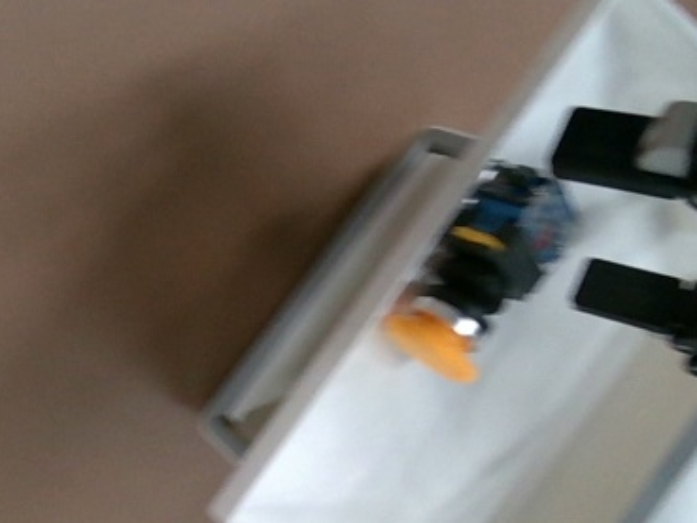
* **closer one (pixel <626, 118>, pixel <342, 84>):** pixel <626, 118>
* **depth gap pixel <501, 46> vs pixel <390, 338>:** 0.285 m
* **depth reading for pixel <531, 150>:** 0.305 m
* **pixel <537, 144> depth:** 0.306 m
* **Euclidean pixel <501, 46>–pixel <390, 338>:** 0.360 m
* **distance between pixel <620, 274> and pixel <342, 84>:** 0.239 m
* **direct distance pixel <537, 144>–pixel <626, 118>:** 0.040 m
